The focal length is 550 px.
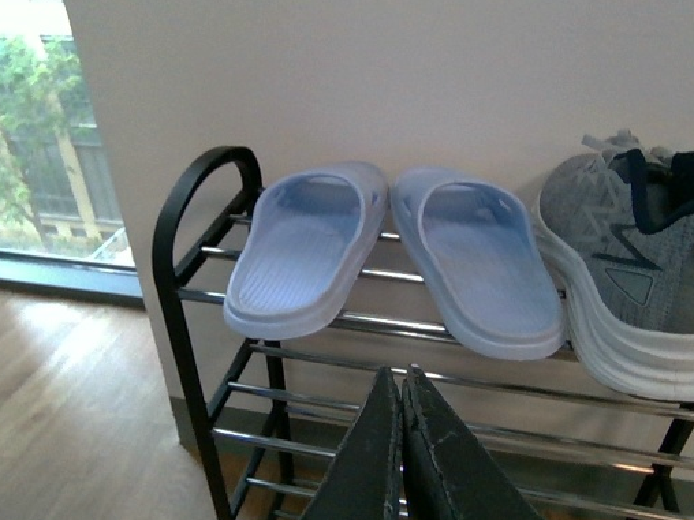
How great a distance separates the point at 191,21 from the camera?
0.521 m

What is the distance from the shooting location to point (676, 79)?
17.92 inches

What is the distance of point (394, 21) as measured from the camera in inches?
18.97

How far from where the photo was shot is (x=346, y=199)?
17.50 inches

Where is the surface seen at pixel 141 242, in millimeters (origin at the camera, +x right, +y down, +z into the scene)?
(-257, -22, 684)

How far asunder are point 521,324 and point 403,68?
0.906ft

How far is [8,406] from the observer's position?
106.4cm

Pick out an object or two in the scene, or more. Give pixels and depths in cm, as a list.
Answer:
- sneakers (635, 268): 29.6 cm

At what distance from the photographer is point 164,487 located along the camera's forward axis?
893mm

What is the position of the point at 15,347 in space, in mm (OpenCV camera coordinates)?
(-736, 195, 1212)

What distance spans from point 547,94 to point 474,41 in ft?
0.266

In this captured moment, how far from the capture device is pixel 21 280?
137.4 cm

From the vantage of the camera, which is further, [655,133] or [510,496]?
[655,133]

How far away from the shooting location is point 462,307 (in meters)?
0.353

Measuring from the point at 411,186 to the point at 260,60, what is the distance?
0.204 meters

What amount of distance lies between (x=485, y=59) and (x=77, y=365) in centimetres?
104.9

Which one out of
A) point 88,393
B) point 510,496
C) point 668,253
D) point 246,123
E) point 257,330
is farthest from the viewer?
point 88,393

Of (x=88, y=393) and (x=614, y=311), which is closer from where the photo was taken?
(x=614, y=311)
